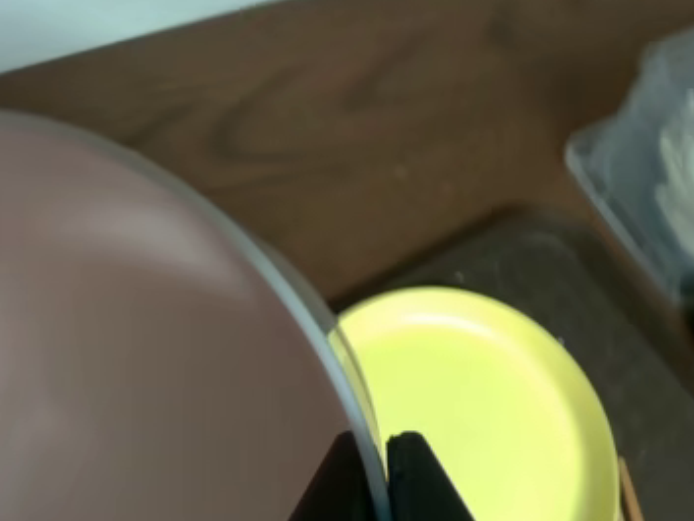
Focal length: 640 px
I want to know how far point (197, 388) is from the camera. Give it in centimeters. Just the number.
12.5

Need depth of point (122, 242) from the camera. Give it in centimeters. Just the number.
12.3

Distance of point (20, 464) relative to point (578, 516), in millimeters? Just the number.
298

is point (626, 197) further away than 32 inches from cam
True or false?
false

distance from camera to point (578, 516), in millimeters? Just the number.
342

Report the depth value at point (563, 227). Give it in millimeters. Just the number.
425

